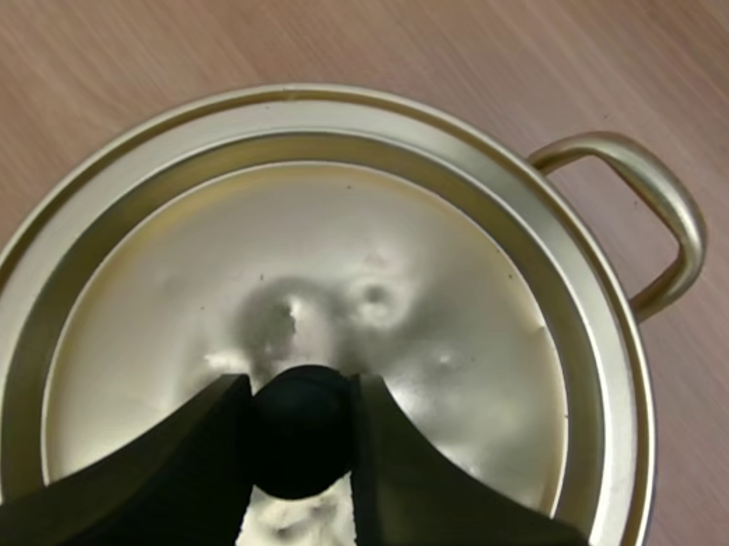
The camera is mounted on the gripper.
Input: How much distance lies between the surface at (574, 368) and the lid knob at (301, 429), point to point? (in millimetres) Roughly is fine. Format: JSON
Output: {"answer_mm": 77}
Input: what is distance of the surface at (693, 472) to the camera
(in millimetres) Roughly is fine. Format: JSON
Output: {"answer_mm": 218}
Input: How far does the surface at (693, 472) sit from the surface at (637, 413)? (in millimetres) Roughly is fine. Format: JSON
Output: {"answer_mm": 103}
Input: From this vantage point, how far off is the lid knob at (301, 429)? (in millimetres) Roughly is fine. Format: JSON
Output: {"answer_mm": 115}
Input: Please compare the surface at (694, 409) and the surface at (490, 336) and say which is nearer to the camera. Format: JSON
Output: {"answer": "surface at (490, 336)"}
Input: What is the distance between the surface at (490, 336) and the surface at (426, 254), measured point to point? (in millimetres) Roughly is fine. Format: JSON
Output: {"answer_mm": 28}
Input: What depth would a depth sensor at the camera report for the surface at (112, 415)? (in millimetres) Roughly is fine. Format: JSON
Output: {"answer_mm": 144}
